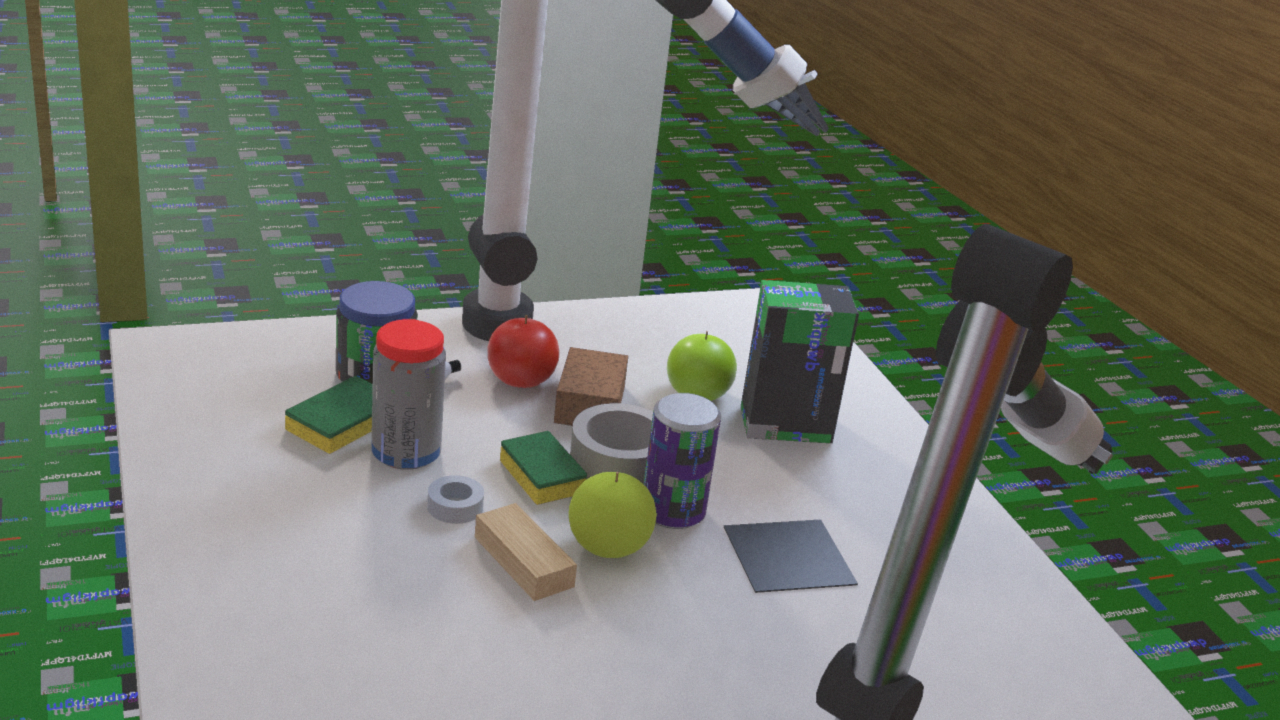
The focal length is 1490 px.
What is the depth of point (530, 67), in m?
1.61
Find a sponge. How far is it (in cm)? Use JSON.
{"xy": [542, 466], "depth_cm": 149.7}
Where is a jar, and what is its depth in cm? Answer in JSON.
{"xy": [408, 394], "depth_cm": 146.0}
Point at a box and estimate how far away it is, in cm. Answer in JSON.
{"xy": [589, 382], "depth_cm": 161.8}
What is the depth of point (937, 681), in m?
1.32
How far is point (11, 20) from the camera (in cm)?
520.6
